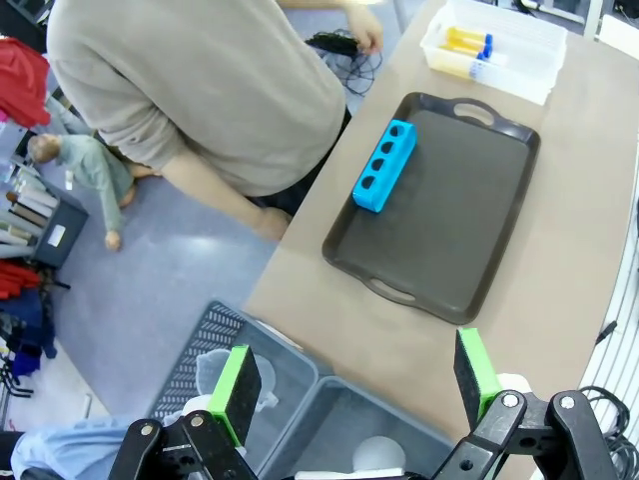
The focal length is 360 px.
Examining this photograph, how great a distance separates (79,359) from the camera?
78.12 inches

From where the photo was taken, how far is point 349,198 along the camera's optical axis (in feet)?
2.11

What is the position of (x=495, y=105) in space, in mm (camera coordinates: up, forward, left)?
(285, 642, -353)

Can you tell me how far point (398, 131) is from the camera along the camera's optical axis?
632 millimetres

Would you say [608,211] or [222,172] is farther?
[222,172]

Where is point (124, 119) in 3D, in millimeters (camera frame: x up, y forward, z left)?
(195, 480, 306)

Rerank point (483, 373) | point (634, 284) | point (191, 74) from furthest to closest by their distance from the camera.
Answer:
point (634, 284), point (191, 74), point (483, 373)

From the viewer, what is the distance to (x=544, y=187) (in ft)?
1.85

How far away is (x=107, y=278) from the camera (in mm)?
2093

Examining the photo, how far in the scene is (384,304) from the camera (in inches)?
23.53

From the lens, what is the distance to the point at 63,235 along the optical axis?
2.23m

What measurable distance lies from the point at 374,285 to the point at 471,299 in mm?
161

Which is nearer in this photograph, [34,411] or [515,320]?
[515,320]

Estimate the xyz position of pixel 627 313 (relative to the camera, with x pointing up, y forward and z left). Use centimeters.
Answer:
(-14.0, 55.2, -63.5)

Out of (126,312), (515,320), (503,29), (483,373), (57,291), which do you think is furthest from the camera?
(57,291)

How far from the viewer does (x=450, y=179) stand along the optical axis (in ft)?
2.04

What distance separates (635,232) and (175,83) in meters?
0.95

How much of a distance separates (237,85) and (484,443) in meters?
0.58

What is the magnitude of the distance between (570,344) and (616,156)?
38.2 cm

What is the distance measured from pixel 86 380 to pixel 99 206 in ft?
4.15

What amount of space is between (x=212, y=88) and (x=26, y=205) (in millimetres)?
2350

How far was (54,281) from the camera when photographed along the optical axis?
2170 millimetres

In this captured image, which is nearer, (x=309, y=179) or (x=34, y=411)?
(x=309, y=179)
